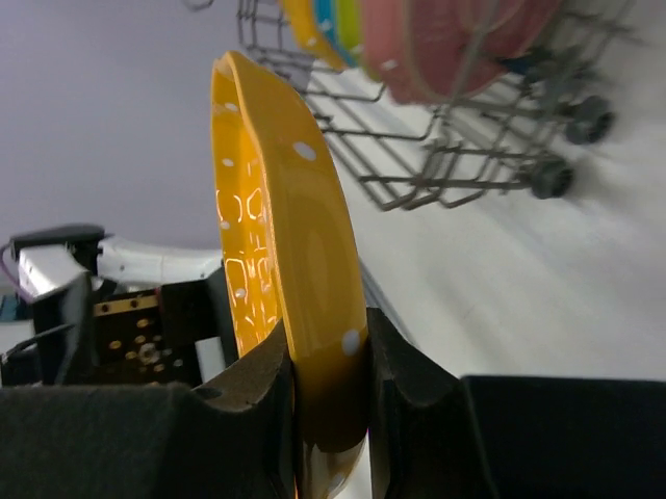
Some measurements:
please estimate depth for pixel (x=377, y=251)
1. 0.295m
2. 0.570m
2. 0.570m
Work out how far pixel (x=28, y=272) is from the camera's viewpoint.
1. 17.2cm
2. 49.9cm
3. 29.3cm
2. 49.9cm
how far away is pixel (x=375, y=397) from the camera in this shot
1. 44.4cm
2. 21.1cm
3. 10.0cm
3. 10.0cm
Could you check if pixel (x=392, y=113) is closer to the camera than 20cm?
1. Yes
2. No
2. No
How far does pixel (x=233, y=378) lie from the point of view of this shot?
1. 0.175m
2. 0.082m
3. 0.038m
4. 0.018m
2. 0.082m
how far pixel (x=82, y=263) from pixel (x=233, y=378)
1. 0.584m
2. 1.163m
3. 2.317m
1. 0.584m
